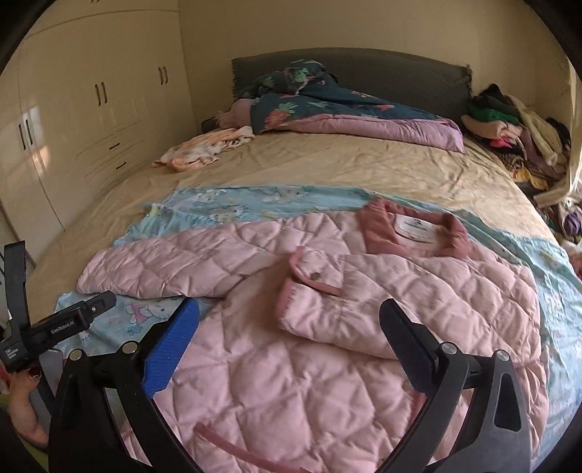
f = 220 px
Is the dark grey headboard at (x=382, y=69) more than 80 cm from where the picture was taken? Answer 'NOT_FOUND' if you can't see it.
Yes
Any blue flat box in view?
No
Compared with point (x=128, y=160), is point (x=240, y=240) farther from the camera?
No
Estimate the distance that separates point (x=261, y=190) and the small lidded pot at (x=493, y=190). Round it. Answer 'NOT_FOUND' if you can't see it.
NOT_FOUND
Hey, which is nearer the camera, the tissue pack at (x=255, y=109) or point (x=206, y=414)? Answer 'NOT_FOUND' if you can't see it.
NOT_FOUND
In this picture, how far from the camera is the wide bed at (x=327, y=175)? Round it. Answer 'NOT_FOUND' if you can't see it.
66 cm
